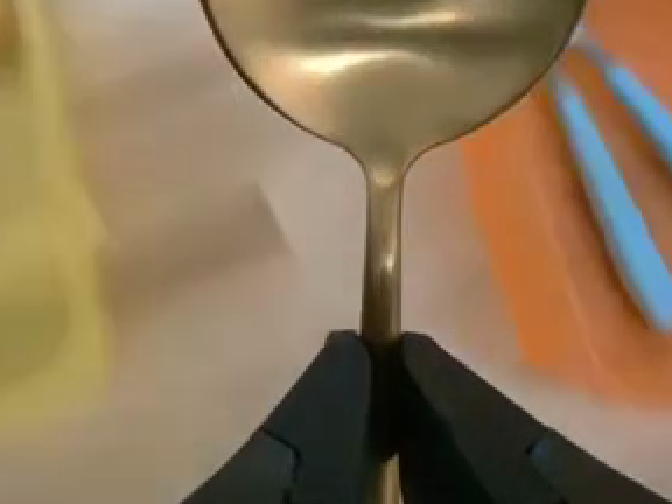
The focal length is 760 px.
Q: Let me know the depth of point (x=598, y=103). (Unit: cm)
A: 26.8
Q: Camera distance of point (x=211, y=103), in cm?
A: 25.9
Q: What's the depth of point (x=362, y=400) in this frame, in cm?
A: 8.2
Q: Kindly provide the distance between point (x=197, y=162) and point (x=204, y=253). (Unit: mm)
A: 31
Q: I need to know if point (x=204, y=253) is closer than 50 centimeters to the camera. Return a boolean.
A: true
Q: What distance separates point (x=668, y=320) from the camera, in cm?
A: 24.7
